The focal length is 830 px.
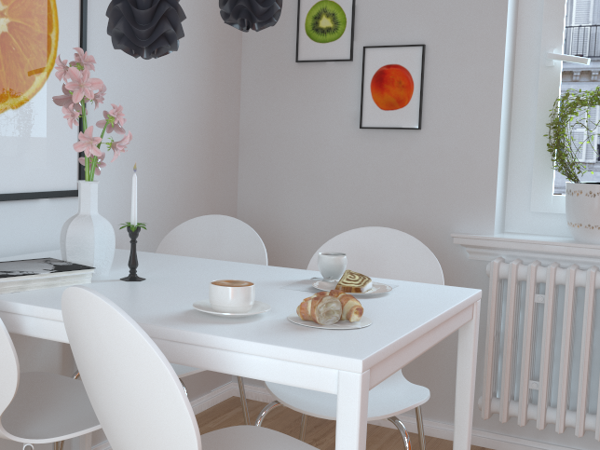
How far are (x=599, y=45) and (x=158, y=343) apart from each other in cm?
224

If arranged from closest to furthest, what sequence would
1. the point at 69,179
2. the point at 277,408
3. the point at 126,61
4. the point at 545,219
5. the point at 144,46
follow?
the point at 144,46 < the point at 69,179 < the point at 126,61 < the point at 545,219 < the point at 277,408

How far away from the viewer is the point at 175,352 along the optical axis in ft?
5.05

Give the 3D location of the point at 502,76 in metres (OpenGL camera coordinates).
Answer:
(0.74, 0.54, -3.09)

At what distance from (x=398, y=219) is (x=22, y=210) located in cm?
150

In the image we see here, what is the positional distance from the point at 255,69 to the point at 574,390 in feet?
5.83

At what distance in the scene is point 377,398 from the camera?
87.6 inches

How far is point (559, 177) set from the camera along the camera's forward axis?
3.20 m

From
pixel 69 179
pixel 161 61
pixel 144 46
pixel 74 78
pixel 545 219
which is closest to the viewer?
pixel 144 46

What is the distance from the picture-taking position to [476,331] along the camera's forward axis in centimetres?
211

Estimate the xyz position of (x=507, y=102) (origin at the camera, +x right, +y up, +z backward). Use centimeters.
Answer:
(77, 46, -318)

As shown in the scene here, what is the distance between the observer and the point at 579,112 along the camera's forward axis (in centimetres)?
316

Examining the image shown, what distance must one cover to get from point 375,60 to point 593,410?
152 cm

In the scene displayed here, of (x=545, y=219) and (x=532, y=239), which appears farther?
(x=545, y=219)

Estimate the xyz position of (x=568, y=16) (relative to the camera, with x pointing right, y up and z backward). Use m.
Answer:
(0.99, 0.77, -3.15)

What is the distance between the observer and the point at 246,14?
2.16 m

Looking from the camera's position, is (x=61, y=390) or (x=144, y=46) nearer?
(x=144, y=46)

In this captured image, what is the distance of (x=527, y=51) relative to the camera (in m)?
3.23

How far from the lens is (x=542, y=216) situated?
10.7 ft

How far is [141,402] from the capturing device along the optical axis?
1.35m

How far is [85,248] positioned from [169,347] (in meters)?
0.60

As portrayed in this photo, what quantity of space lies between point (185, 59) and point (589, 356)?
1.81 meters

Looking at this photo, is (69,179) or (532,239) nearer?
(69,179)
